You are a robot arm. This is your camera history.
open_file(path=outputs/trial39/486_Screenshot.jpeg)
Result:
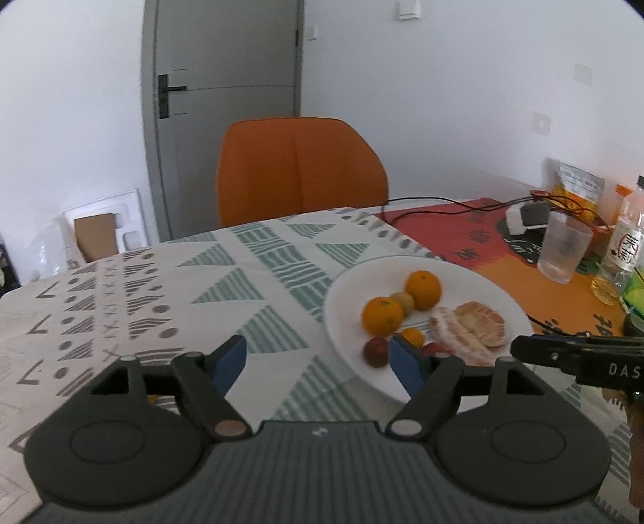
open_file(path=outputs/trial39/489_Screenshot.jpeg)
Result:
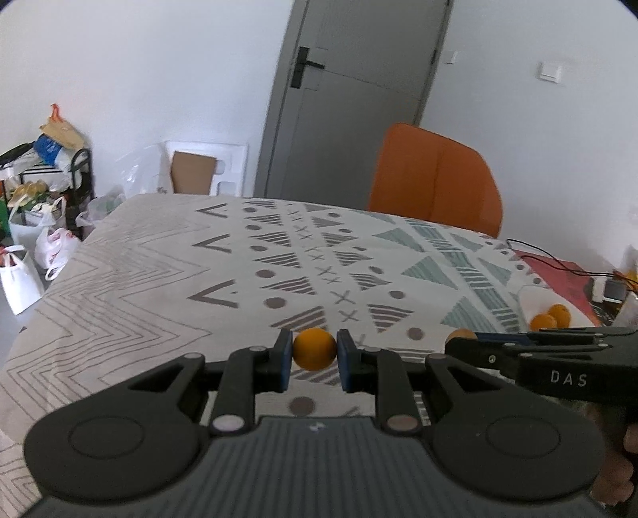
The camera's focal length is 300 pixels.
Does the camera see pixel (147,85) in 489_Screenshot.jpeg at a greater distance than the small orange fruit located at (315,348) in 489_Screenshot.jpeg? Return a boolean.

true

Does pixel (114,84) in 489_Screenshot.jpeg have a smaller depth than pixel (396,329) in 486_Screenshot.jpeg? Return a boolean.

false

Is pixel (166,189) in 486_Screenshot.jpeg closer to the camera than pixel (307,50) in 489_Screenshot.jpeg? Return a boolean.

false

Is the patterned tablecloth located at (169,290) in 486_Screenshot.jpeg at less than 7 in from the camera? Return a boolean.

false

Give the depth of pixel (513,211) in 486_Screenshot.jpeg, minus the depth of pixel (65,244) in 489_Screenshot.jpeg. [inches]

-17.2 in

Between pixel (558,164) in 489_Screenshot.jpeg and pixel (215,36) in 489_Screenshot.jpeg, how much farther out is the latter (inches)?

13.2 in

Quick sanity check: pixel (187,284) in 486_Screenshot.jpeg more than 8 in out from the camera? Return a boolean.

true

